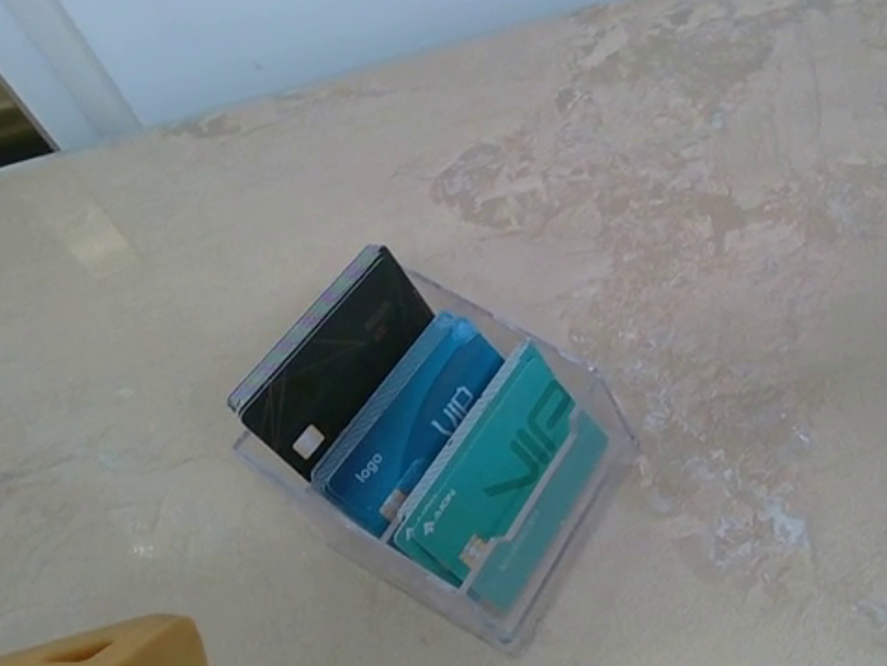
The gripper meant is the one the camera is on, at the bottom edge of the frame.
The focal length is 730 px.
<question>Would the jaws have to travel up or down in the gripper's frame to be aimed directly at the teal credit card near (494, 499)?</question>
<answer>down</answer>
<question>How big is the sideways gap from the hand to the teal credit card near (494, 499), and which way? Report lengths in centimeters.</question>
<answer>2.4 cm to the left</answer>
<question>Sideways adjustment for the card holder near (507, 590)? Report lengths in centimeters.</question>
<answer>1.9 cm to the left</answer>
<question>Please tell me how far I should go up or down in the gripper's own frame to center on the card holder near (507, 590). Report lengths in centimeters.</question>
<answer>12.6 cm down</answer>
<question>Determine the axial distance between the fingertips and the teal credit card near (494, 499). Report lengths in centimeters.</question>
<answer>15.9 cm</answer>
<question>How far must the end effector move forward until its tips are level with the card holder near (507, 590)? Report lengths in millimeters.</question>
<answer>145 mm</answer>
